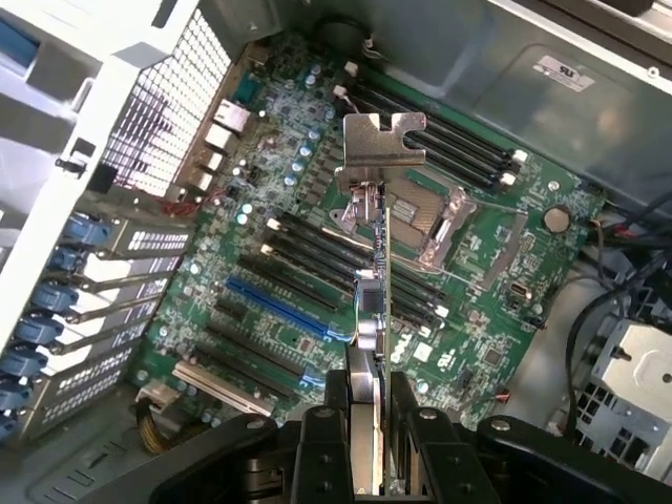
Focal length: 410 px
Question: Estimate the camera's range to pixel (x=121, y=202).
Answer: Close to 24.9 centimetres.

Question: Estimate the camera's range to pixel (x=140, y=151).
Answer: Close to 24.2 centimetres.

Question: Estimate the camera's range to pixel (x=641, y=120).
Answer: Close to 22.5 centimetres.

